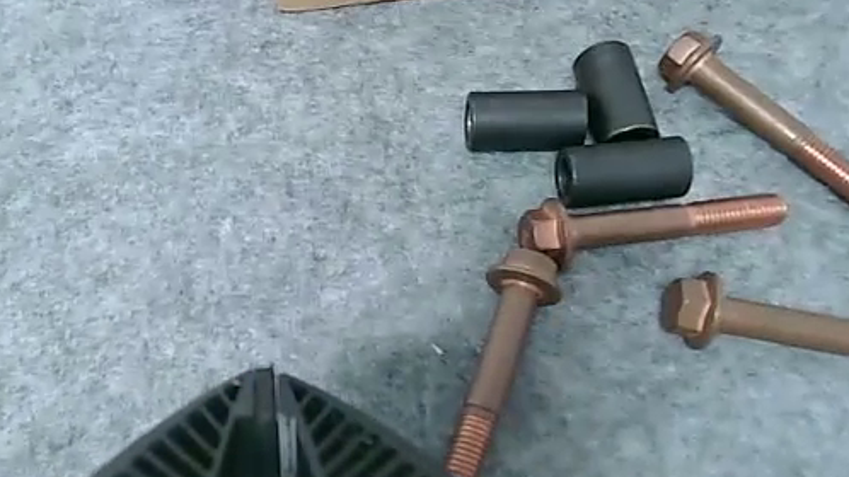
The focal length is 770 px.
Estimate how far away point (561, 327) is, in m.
0.215
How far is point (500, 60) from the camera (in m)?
0.261
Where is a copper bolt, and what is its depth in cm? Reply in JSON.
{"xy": [525, 275], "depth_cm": 20.6}
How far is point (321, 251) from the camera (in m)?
0.231
